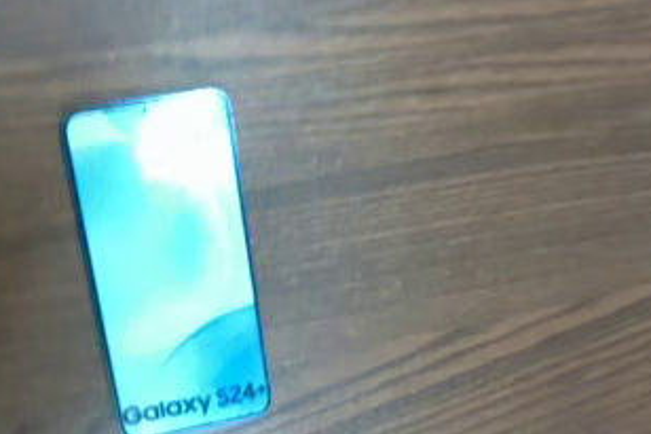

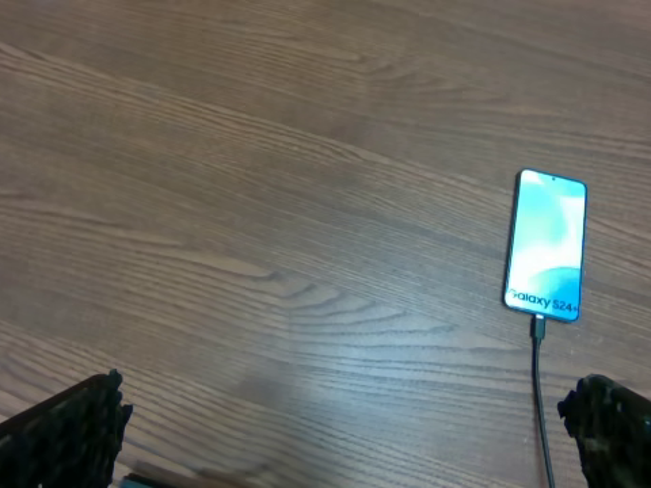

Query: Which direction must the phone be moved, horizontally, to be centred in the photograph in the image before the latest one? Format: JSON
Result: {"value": "right"}
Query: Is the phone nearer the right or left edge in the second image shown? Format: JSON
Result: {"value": "right"}
